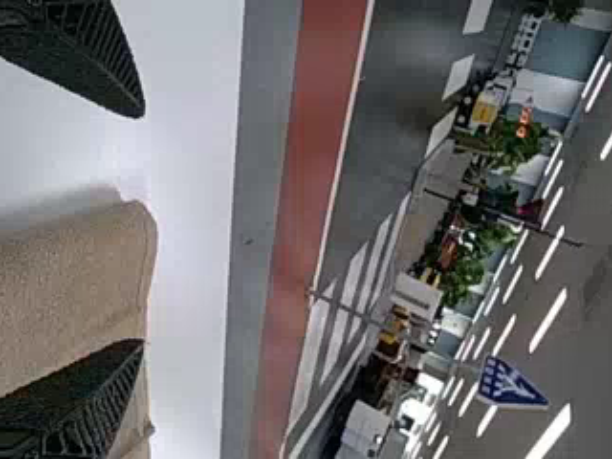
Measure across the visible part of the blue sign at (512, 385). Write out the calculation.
Actual size ≈ 43.3 cm
Opposite edges: (480, 377), (539, 392)
Size in pixels = √((539 - 480)² + (392 - 377)²) = 61 px
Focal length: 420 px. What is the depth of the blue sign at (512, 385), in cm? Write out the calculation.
Depth = focal length × actual size / size in pixels = 420 × 43.3 / 61 = 298.1 cm
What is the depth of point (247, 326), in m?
2.773
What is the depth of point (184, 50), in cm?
36.2
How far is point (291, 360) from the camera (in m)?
4.131
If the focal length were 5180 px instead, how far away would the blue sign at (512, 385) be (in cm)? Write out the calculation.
Depth = focal length × actual size / size in pixels = 5180 × 43.3 / 61 = 3677.0 cm
